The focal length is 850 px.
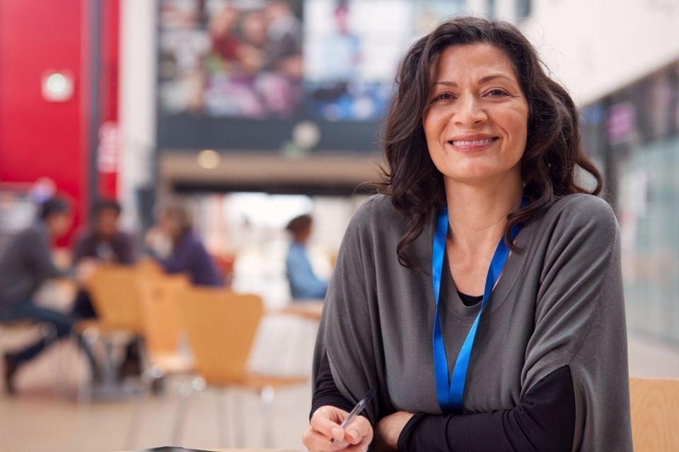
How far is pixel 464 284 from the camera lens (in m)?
1.60

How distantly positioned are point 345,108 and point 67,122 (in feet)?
19.2

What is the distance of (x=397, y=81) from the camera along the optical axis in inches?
66.4

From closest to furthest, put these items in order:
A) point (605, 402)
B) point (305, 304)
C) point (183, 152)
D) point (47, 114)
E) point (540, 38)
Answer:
point (605, 402) → point (540, 38) → point (305, 304) → point (47, 114) → point (183, 152)

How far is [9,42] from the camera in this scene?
14.5 meters

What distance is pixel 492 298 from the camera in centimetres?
154

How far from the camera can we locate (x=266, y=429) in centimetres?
394

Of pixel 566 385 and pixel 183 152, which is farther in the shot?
pixel 183 152

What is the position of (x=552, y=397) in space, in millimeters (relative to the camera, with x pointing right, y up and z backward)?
(352, -284, -1414)

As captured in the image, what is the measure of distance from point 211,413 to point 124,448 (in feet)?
3.31

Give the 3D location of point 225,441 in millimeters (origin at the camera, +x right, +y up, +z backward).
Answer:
(-612, -1158, -4570)

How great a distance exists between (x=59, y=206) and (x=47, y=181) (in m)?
8.48

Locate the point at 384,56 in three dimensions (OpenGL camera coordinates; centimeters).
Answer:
(96, 365, -1831)

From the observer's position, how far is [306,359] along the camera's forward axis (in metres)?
7.91

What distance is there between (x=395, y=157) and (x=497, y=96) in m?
0.24

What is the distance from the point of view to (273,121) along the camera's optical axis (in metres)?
17.6

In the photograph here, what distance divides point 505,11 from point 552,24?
1.73 metres

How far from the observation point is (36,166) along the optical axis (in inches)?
574

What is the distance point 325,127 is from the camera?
17812 millimetres

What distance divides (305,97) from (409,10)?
9.86 ft

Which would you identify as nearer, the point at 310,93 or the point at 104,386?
the point at 104,386

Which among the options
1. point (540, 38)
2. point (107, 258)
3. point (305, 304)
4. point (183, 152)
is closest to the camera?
point (540, 38)

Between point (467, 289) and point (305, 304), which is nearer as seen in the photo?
point (467, 289)
